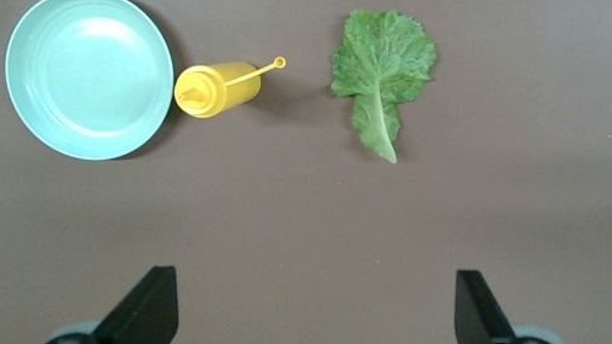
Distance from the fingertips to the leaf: 39.5 cm.
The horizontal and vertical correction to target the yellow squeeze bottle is 11.2 cm left and 4.5 cm up.
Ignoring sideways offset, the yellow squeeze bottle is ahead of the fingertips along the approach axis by 25.9 cm.
